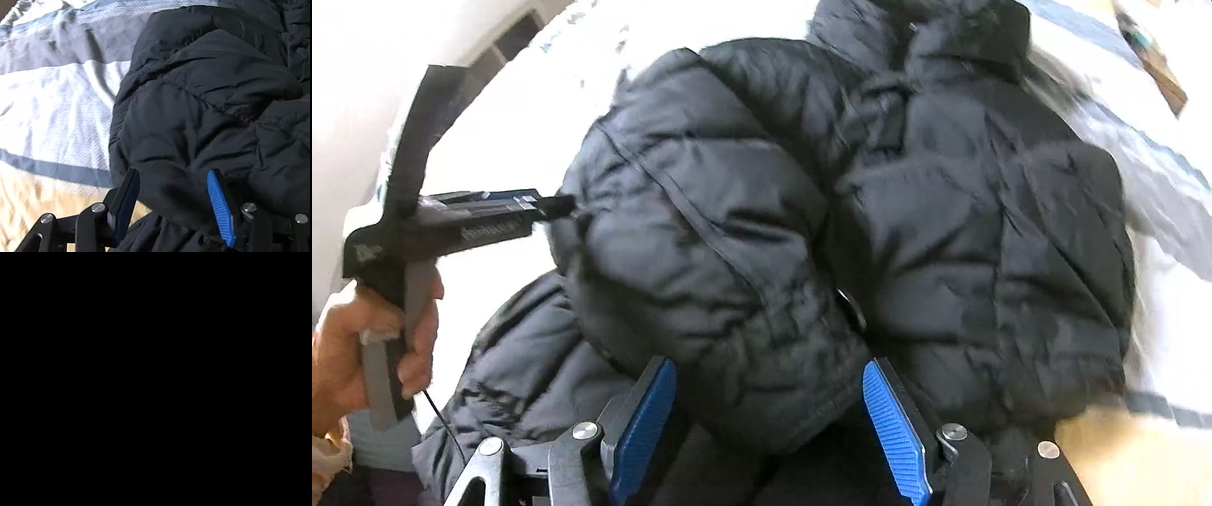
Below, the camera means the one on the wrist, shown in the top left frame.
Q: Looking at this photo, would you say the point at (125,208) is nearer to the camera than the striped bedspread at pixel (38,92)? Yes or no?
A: Yes.
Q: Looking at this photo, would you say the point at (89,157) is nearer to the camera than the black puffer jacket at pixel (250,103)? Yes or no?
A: No.
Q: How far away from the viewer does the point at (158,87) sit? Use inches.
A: 6.4 inches.
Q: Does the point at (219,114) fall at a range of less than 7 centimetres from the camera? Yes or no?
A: No.
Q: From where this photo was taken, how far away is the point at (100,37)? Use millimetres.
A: 336 millimetres.
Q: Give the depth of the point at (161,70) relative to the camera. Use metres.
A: 0.172 metres.
